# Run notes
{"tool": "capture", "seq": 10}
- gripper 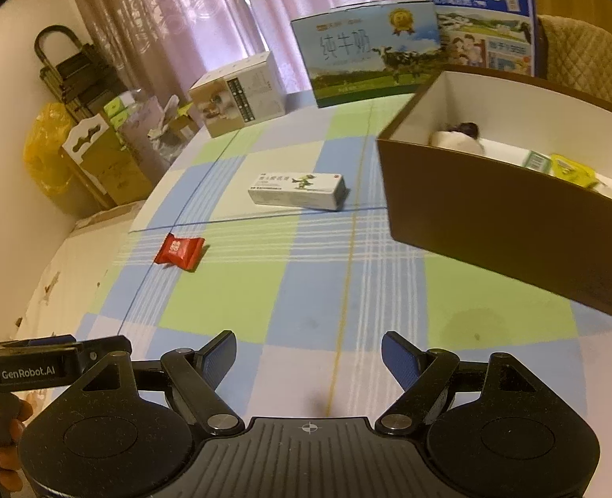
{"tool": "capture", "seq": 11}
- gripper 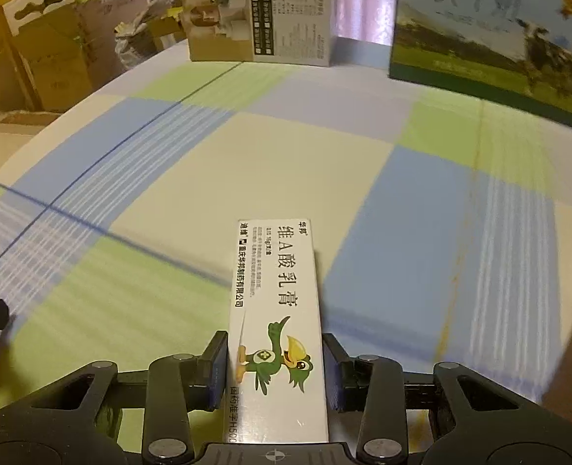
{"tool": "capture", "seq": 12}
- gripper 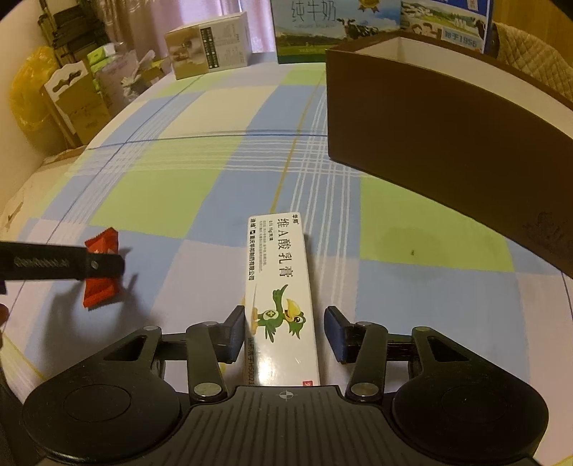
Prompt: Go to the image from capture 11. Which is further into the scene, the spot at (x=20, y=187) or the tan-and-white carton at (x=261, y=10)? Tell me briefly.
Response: The tan-and-white carton at (x=261, y=10), I'd say.

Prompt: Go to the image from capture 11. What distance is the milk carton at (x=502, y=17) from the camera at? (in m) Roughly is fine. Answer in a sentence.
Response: The depth is 0.29 meters.

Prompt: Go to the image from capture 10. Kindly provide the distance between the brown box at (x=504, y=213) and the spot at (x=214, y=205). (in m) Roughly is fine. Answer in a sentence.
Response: That's roughly 0.39 meters.

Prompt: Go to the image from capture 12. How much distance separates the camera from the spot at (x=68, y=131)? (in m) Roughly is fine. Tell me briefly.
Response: 0.94 meters.

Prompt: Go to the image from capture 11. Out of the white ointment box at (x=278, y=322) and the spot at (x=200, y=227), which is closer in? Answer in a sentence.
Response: The white ointment box at (x=278, y=322) is nearer.

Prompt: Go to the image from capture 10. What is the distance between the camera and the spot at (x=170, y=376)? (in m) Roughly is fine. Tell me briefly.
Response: 0.07 meters from the camera.

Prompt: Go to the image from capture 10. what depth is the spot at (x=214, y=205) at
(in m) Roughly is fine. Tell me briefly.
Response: Around 0.45 meters.

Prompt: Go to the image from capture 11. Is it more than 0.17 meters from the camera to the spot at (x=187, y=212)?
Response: yep

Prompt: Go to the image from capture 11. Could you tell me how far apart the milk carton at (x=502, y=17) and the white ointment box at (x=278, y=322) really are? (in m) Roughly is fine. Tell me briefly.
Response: Just about 0.38 meters.

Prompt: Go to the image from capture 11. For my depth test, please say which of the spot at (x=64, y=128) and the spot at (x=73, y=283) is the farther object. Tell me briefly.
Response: Farther: the spot at (x=64, y=128)

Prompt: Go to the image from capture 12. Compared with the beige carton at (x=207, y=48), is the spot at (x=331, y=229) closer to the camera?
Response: yep

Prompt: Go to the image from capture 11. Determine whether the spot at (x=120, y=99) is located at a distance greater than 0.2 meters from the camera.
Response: yep

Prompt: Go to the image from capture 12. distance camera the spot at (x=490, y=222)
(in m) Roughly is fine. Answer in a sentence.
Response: It's 0.19 meters away.

